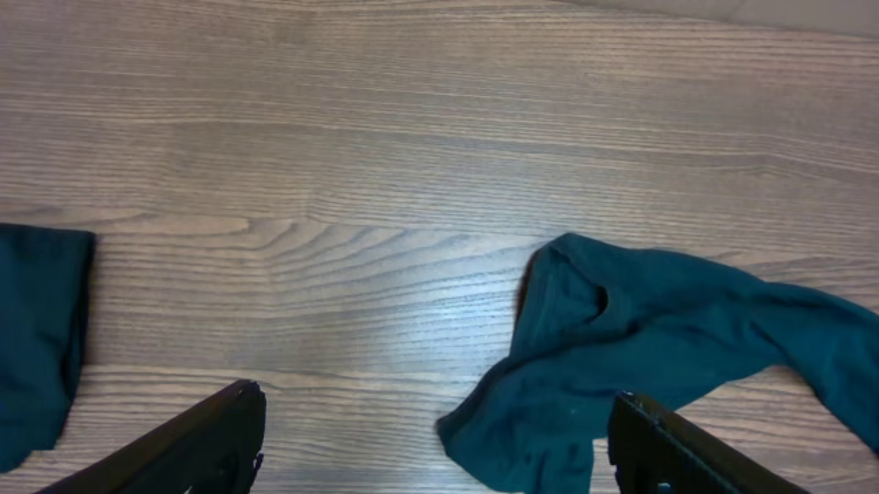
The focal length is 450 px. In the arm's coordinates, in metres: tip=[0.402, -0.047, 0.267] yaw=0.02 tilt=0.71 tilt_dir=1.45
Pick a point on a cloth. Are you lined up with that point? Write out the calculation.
Cloth: pixel (47, 254)
Going straight down, the gripper lands at: (397, 370)
Offset right in the picture ≈ -0.253 m
Offset up in the picture ≈ 0.080 m
Picture right, in the arm's axes = (cos(yaw), sin(yaw)) = (cos(0.02), sin(0.02)) = (1.000, 0.020)
Picture up, in the arm's axes = (-sin(yaw), cos(yaw)) = (-0.020, 1.000)
Move = offset right × picture right + offset up × picture up = -0.253 × (1.000, 0.020) + 0.080 × (-0.020, 1.000) = (-0.255, 0.075) m
New position = tip + move = (0.402, -0.047) + (-0.255, 0.075) = (0.147, 0.028) m
Length of the move = √((-0.255)² + 0.075²) = 0.266 m
Lined up (within 0.02 m)? 0.266 ≥ 0.02, so no
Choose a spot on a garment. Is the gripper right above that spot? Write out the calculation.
Garment: pixel (654, 323)
Going straight down, the gripper lands at: (397, 370)
Offset right in the picture ≈ 0.215 m
Offset up in the picture ≈ 0.040 m
Picture right, in the arm's axes = (cos(yaw), sin(yaw)) = (cos(0.02), sin(0.02)) = (1.000, 0.020)
Picture up, in the arm's axes = (-sin(yaw), cos(yaw)) = (-0.020, 1.000)
Move = offset right × picture right + offset up × picture up = 0.215 × (1.000, 0.020) + 0.040 × (-0.020, 1.000) = (0.214, 0.044) m
New position = tip + move = (0.402, -0.047) + (0.214, 0.044) = (0.616, -0.003) m
Length of the move = √(0.214² + 0.044²) = 0.218 m
Lined up (within 0.02 m)? 0.218 ≥ 0.02, so no
